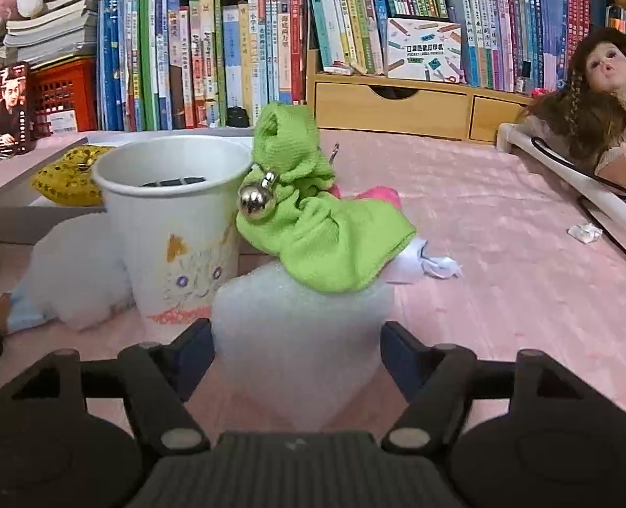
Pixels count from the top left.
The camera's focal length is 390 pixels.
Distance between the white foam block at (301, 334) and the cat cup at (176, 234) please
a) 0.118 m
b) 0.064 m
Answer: b) 0.064 m
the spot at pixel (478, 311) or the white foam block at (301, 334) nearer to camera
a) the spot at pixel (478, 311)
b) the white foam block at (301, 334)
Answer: b) the white foam block at (301, 334)
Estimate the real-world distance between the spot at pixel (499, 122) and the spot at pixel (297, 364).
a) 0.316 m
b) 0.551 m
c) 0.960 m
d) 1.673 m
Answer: b) 0.551 m
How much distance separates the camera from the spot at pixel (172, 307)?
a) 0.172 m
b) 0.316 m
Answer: a) 0.172 m
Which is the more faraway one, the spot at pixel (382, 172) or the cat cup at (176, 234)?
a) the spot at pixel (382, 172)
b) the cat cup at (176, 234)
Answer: a) the spot at pixel (382, 172)
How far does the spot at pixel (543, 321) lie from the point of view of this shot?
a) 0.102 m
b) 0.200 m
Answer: b) 0.200 m
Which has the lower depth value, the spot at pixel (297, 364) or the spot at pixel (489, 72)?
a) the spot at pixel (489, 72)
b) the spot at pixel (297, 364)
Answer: b) the spot at pixel (297, 364)
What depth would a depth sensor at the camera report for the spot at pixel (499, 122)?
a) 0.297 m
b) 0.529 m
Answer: b) 0.529 m
